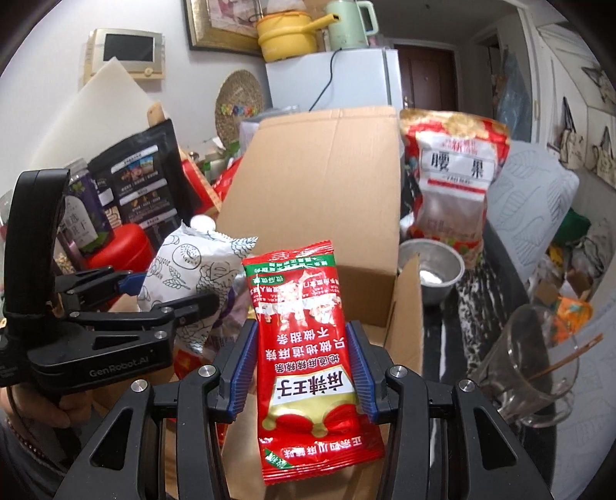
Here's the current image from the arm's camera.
Of the red spicy-strip packet at (304, 346) and the spot at (270, 169), which one is farther from the camera?
=> spot at (270, 169)
Quick one: depth of the cashew bag at (454, 181) (meters)? Leave out the unit.
=> 0.259
Is the steel bowl at (431, 269) more than 0.5m from where the picture was taken? (Y/N)
=> N
does the white packet at (193, 277) sit further than 0.09m away from the lens
(Y/N)
=> Y
the camera and the box at (320, 185) more than 0.2m apart? (Y/N)
=> Y
Along the viewing direction, how far away is the fridge at (335, 81) (meters)? Leave out the unit.
=> 0.668
Work out how far the spot at (196, 280) is from the camera's viewpoint. Report lengths in meters. Leave out the unit.
=> 0.155
